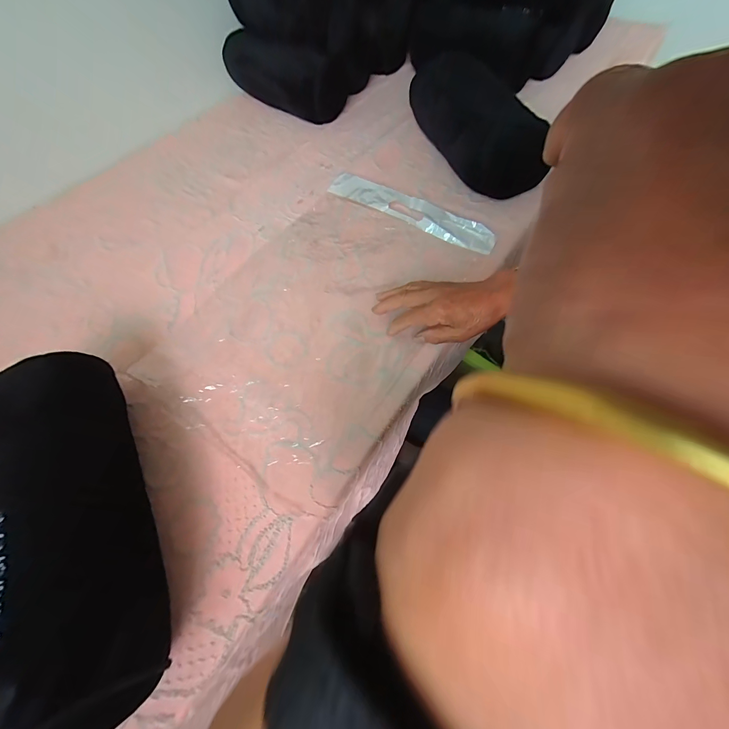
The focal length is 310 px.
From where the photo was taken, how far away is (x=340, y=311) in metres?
0.45

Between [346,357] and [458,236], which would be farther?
[458,236]

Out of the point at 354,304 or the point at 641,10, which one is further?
the point at 641,10

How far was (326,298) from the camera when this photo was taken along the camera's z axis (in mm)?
455

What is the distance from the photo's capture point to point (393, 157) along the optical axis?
605mm

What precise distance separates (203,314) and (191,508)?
0.26 meters

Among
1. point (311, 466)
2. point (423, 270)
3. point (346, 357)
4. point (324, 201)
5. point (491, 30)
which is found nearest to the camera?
point (311, 466)

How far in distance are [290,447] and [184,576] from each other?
0.492 ft

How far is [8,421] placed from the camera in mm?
280

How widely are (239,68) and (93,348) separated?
71.0cm

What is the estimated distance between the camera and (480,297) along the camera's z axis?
0.36m

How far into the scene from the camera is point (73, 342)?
0.44m

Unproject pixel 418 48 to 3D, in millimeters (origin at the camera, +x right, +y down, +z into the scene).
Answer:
(130, -760, 755)

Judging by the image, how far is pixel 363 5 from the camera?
2.080 feet

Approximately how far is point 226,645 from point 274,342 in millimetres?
313

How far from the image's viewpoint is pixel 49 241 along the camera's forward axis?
0.54 metres

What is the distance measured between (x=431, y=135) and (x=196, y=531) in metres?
0.73

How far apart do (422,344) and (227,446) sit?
0.874 ft

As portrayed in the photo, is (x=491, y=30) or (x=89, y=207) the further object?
(x=491, y=30)

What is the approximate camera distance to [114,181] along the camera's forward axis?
619 millimetres

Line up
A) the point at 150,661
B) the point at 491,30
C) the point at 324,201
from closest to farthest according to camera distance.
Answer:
the point at 150,661 → the point at 324,201 → the point at 491,30

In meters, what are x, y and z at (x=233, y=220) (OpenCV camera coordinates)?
(-0.230, -0.254, 0.550)

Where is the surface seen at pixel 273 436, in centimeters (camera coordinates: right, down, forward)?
(-10.5, 8.3, 36.2)
